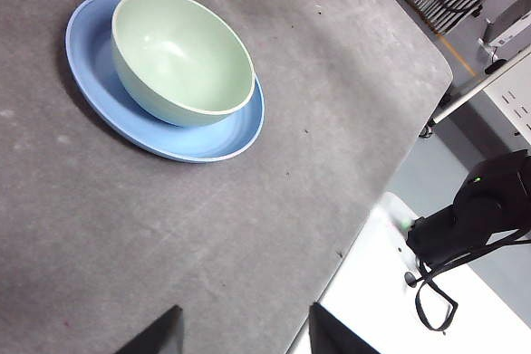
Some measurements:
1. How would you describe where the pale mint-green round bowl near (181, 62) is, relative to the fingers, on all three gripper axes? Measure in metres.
left: 0.071; up: 0.072; forward: 0.363
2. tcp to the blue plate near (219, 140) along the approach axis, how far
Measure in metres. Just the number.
0.317
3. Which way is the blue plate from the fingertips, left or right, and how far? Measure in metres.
left: 0.030
